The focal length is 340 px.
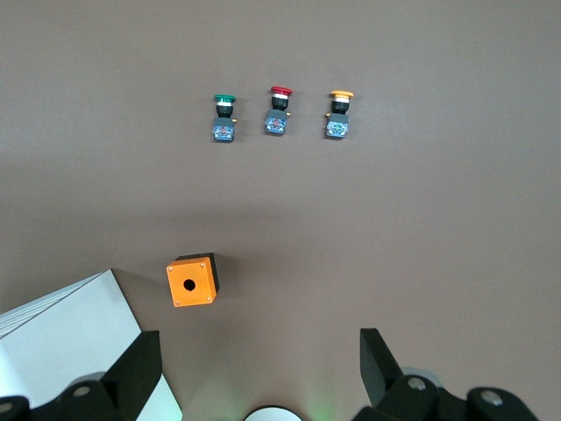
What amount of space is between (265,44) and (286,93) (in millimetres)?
97

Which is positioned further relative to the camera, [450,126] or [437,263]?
[437,263]

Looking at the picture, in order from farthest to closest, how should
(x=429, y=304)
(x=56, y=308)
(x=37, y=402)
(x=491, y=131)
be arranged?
(x=429, y=304), (x=491, y=131), (x=56, y=308), (x=37, y=402)

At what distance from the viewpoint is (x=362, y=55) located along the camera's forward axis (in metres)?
0.586

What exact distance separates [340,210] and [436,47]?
1.062 feet

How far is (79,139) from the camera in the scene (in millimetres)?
632

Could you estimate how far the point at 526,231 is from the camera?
2.050 ft

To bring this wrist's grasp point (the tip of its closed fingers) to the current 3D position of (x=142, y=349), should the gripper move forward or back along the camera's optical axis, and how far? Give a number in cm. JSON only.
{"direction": "back", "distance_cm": 3.3}

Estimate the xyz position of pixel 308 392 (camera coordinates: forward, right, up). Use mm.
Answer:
(704, 55, -377)

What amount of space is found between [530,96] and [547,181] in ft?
0.504

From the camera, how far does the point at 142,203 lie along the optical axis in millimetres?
649

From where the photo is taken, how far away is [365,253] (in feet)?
2.121

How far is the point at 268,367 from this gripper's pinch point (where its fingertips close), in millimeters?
596

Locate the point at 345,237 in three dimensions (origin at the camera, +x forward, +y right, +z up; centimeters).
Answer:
(64.2, 11.9, -4.8)

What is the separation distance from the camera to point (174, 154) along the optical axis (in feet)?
2.067

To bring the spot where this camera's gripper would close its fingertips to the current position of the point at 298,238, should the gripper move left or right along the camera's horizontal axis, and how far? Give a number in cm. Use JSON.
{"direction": "right", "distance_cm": 4.1}

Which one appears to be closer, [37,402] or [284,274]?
[37,402]

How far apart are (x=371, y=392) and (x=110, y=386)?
0.094 metres

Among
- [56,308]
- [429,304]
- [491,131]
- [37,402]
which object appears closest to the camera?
[37,402]

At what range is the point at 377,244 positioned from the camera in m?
0.642

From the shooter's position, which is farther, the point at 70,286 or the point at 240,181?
the point at 70,286

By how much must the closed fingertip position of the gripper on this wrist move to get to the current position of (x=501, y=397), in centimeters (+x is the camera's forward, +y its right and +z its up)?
(-7.1, 7.2, 0.8)

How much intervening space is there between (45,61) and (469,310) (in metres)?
0.923

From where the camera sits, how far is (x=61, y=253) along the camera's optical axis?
0.673 m

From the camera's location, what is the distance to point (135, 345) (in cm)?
13.5

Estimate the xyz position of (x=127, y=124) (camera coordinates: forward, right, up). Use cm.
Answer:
(62.4, -28.7, 16.2)

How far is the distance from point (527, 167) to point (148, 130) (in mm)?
692
